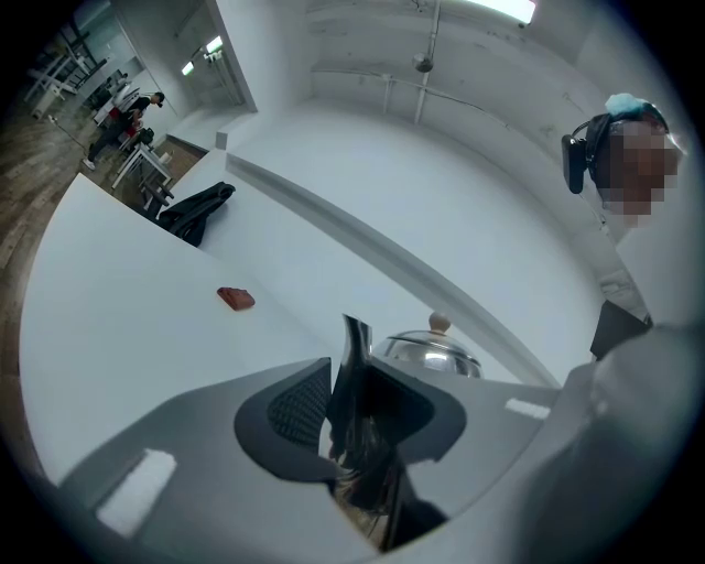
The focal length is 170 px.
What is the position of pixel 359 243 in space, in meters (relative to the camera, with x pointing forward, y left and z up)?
(1.193, -0.057, 0.268)

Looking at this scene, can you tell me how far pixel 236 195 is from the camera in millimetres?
1411

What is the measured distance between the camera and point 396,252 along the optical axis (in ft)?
3.61

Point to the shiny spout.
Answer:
(356,362)

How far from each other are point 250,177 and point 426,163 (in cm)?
177.9

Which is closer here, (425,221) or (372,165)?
(425,221)

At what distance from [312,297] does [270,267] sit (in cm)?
41.4

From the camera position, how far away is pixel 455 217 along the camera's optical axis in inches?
41.96

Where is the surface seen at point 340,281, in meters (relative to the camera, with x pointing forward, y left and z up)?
(1.118, 0.073, -0.006)

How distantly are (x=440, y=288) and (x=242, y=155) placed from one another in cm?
231.4

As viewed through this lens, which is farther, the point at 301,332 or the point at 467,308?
the point at 467,308

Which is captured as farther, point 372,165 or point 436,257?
point 372,165

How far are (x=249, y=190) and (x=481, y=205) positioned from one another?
216.5 centimetres

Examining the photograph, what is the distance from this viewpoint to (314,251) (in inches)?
46.78

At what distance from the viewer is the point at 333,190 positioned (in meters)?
1.15

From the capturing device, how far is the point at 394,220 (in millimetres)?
1061

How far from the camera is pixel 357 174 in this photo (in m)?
1.19

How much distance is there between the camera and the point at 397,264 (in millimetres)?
1135
